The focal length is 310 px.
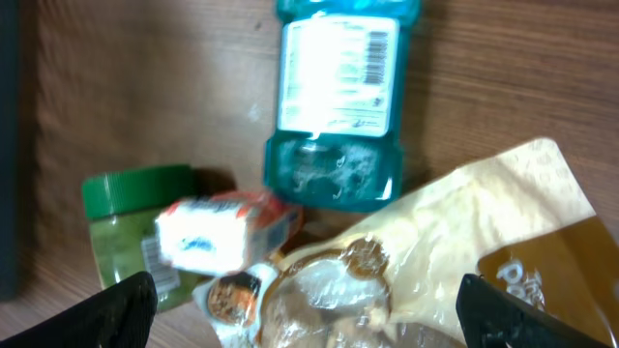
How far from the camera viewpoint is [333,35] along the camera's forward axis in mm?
157

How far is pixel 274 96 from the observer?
0.206 metres

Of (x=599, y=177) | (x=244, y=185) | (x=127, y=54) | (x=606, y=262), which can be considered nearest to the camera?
(x=606, y=262)

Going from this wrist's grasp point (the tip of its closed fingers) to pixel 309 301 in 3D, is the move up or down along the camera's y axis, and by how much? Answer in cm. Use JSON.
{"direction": "down", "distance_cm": 4.2}

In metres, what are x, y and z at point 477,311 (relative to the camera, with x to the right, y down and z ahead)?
(0.046, 0.037, 0.084)

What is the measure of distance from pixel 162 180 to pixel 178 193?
0.043ft

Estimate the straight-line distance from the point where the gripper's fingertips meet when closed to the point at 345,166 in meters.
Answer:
0.076

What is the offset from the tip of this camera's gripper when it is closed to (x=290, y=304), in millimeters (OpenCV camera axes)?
(-10, 47, 100)

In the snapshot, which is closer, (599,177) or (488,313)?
(488,313)

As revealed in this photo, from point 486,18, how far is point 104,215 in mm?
235

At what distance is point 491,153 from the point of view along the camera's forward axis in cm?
16.8

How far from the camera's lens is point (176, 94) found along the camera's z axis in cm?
23.2

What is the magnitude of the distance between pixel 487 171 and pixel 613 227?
65mm

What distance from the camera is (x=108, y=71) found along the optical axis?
0.823 ft

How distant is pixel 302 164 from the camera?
0.165 m

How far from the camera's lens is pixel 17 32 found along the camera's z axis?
0.281 meters

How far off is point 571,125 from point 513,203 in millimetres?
52

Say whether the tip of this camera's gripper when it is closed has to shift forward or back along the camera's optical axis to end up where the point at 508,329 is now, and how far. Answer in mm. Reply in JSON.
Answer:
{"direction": "back", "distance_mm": 24}

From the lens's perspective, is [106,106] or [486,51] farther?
[106,106]

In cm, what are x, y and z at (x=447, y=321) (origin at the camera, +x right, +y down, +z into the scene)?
(6.6, 7.0, 14.6)

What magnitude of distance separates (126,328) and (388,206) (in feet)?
0.442

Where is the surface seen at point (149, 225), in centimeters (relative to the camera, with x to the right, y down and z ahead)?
(-9.0, 3.0, 17.9)

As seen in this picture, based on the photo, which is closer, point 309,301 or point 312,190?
point 312,190

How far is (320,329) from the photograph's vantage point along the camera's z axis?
0.600ft

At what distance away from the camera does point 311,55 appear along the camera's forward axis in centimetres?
16.3

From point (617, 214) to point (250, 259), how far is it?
18.0 cm

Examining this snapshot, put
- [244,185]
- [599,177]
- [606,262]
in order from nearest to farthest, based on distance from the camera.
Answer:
[606,262]
[599,177]
[244,185]
